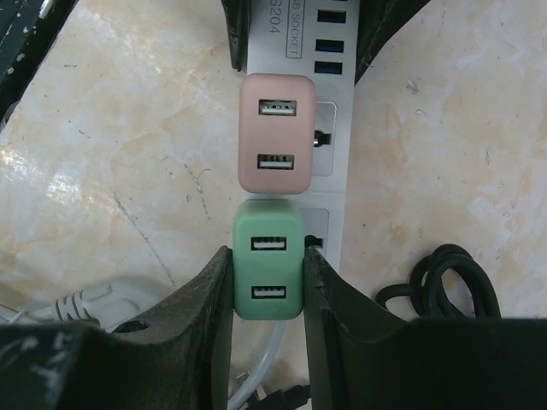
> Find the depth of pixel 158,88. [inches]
Roughly 7.4 in.
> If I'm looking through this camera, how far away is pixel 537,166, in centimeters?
Roughly 22.4 cm.
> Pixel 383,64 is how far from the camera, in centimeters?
Roughly 20.2 cm.
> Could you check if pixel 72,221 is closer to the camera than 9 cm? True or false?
False.
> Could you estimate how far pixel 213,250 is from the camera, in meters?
Roughly 0.206 m.
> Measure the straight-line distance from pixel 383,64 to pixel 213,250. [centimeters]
Roughly 13.9 cm.
